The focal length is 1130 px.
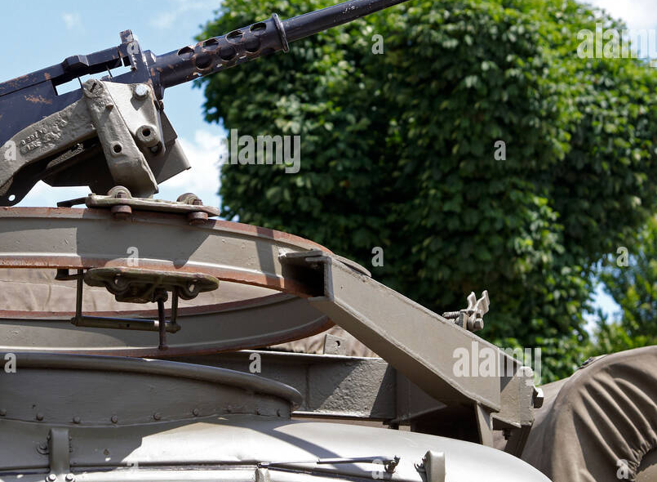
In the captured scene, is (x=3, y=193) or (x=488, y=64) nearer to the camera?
(x=3, y=193)

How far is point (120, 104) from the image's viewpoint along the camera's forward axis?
12.5 feet

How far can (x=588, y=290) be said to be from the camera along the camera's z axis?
54.3 ft

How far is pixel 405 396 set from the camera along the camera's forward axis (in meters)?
4.65

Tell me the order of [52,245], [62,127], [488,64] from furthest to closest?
[488,64] → [62,127] → [52,245]

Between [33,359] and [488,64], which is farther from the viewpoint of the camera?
[488,64]

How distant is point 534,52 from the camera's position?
15493mm

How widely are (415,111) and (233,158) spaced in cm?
307

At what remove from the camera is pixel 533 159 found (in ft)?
51.2

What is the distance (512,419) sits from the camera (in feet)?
13.3

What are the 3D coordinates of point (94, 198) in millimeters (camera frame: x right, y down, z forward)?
(-668, -119, 3202)

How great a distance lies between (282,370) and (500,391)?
3.55 ft

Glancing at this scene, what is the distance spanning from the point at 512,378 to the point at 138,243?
1486 mm

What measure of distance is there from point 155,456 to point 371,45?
47.7 ft

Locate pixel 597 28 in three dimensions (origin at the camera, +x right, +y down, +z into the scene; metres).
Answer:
(4.41, -3.49, 18.76)

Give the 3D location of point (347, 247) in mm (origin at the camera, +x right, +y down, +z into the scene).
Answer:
(270, 87, 16509)

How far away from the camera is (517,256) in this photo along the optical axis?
1525 cm

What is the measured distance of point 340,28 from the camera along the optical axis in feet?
59.8

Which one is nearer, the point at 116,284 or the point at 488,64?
the point at 116,284

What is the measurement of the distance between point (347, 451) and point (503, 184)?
481 inches

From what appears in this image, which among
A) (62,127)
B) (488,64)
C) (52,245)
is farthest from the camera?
(488,64)

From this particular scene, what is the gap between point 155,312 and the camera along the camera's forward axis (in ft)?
15.2

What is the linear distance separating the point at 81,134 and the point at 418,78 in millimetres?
12488
